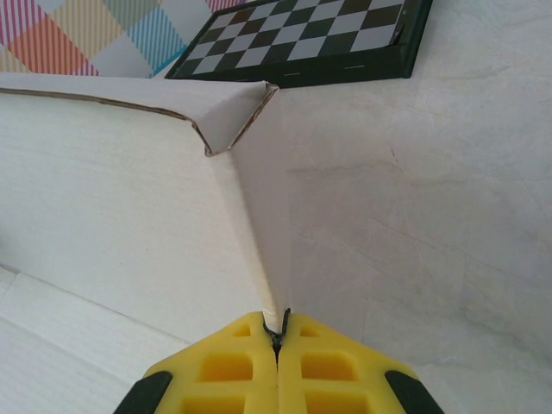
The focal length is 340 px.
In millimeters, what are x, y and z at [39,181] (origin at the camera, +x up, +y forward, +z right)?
(11, 140, -97)

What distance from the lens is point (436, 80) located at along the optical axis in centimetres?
34.7

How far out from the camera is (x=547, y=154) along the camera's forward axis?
257 mm

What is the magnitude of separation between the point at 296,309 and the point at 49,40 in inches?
24.80

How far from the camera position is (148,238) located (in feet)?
0.424

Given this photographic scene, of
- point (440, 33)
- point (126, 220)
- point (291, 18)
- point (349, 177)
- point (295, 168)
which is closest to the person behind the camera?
point (126, 220)

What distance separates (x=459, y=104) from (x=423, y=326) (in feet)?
0.701

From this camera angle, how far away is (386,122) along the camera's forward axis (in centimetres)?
34.1

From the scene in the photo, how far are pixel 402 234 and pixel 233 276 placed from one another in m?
0.188

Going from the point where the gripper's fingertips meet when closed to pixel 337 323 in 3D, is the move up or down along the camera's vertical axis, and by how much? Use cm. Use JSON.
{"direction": "down", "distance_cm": 4.9}

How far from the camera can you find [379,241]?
271 millimetres

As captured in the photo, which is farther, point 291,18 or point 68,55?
point 68,55

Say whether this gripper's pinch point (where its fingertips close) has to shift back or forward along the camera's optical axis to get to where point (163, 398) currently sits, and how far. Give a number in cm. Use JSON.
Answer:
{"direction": "back", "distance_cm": 3.8}

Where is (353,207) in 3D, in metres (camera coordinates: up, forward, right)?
(0.001, 0.300, 0.072)

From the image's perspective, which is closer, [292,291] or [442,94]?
[292,291]

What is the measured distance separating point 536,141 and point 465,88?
0.090 metres

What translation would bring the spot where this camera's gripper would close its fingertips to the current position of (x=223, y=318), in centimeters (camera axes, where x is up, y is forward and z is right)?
(-1.0, 4.6, -2.1)

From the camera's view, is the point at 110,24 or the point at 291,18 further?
the point at 110,24

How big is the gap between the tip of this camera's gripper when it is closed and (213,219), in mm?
39

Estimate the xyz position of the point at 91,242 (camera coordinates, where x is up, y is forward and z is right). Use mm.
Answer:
(-16, 151, -81)

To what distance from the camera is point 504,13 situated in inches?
14.26

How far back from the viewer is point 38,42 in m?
0.572

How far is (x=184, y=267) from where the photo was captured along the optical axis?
0.131m

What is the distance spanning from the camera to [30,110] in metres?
0.114

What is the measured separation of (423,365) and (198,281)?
0.164 metres

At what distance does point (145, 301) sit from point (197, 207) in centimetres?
8.1

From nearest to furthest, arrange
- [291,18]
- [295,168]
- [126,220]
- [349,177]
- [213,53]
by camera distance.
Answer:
[126,220] → [349,177] → [295,168] → [291,18] → [213,53]
